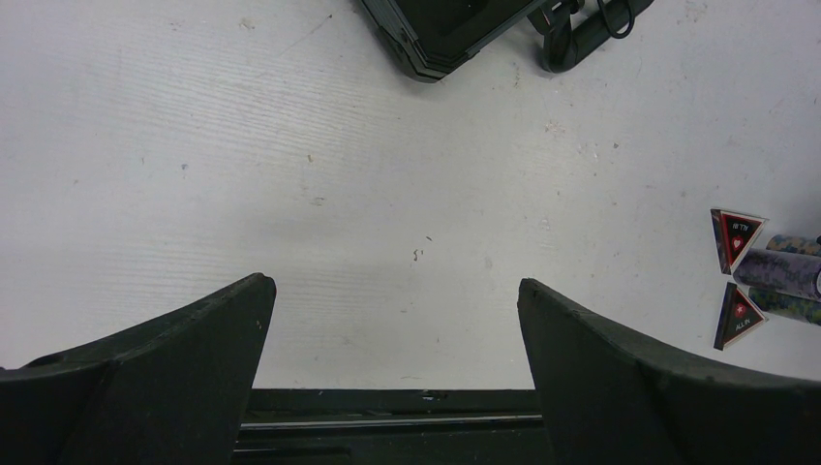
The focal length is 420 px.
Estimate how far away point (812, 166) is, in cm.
44.0
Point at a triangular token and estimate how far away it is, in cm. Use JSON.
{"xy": [737, 228], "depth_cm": 41.0}
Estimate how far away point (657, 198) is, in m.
0.383
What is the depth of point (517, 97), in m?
0.327
